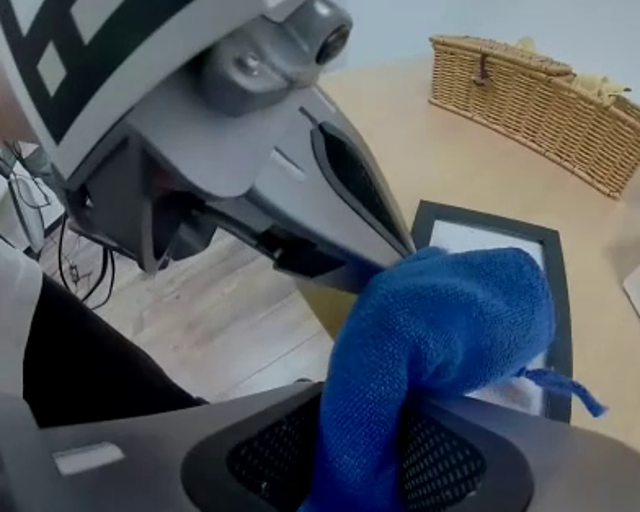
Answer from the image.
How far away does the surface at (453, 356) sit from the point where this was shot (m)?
Approx. 0.083 m.
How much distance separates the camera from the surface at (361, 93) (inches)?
Approx. 15.3 in.
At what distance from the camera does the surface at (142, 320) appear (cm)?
Approx. 120.0 cm.
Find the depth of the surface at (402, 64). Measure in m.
Approx. 0.503 m.
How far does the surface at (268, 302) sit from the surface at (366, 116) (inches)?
Approx. 36.2 in.
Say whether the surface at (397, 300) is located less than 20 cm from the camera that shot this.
Yes.
